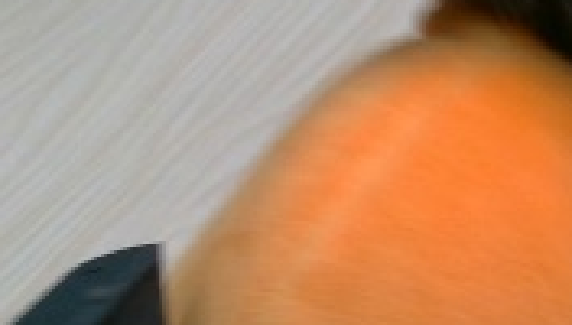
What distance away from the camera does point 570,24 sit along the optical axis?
0.300 ft

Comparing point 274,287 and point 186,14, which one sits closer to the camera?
point 274,287

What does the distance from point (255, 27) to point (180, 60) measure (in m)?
0.042

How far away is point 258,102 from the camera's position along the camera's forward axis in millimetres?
313

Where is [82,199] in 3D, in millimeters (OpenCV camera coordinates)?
(-77, 15, 282)

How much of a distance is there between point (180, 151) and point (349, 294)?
0.230 m

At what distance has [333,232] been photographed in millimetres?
74

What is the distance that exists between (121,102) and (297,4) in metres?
0.106

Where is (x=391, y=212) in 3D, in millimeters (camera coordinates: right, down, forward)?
(11, 5, 74)

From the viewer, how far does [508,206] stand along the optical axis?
74 mm

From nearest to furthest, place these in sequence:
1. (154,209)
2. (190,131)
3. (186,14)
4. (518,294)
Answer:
(518,294) < (154,209) < (190,131) < (186,14)

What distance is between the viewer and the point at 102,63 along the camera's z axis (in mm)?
358

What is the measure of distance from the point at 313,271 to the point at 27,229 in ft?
0.733

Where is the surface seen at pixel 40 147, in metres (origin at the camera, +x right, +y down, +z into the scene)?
(-0.102, -0.005, 0.312)

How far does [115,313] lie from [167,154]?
8.73 inches

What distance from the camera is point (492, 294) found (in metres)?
0.071

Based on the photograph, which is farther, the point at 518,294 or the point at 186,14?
the point at 186,14

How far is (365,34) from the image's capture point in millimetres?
344

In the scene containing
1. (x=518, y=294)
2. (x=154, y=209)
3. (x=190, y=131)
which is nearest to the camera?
(x=518, y=294)

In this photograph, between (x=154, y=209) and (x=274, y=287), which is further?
(x=154, y=209)

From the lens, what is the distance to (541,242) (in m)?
0.073

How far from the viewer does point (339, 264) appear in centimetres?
7.3

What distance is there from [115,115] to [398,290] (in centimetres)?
26.7
